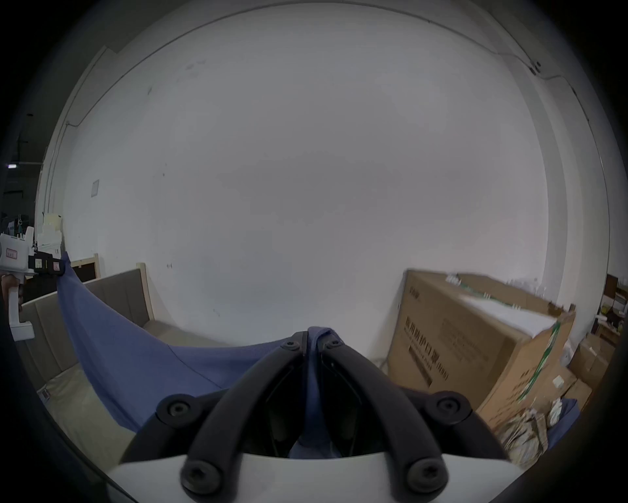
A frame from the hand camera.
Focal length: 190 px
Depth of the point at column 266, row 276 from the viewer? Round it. ~85 centimetres
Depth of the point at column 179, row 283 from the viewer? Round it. ~90 centimetres
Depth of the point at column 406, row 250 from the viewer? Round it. ~79 centimetres
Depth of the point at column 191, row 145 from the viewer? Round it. ~79 centimetres
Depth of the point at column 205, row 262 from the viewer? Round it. ~87 centimetres
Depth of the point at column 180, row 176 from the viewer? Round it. ~82 centimetres
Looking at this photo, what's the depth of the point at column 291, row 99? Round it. ~73 centimetres
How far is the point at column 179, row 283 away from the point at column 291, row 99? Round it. ~117 centimetres
